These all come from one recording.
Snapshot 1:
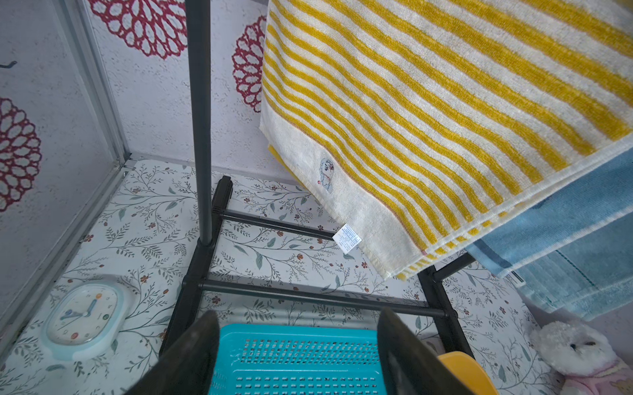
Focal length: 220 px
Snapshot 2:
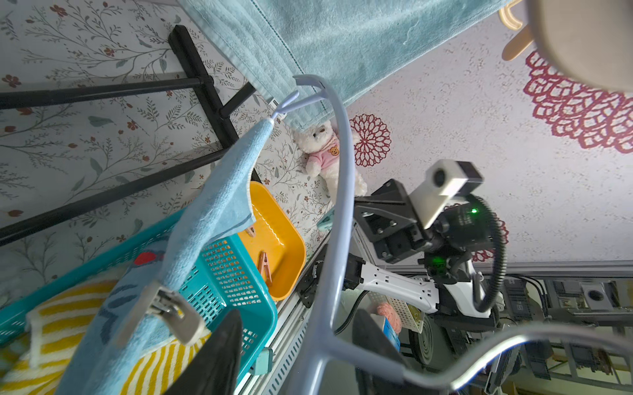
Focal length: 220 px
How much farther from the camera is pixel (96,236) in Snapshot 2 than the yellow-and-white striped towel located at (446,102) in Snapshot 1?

13.7 cm

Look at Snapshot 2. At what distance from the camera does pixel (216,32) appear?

27.1 cm

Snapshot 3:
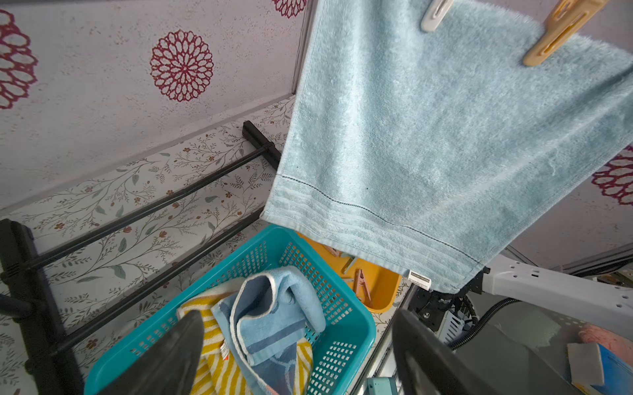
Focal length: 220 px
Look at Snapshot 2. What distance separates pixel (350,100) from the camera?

30.4 cm

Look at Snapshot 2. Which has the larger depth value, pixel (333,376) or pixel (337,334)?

Pixel (337,334)

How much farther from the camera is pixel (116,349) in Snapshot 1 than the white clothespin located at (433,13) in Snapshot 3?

17.1 cm

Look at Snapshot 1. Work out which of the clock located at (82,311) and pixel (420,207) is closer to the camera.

Pixel (420,207)

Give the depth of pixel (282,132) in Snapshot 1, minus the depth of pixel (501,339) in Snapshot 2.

27.4 cm

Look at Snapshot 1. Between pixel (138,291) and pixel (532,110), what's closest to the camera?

Pixel (532,110)

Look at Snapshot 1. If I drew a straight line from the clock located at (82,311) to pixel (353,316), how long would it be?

47.4 cm

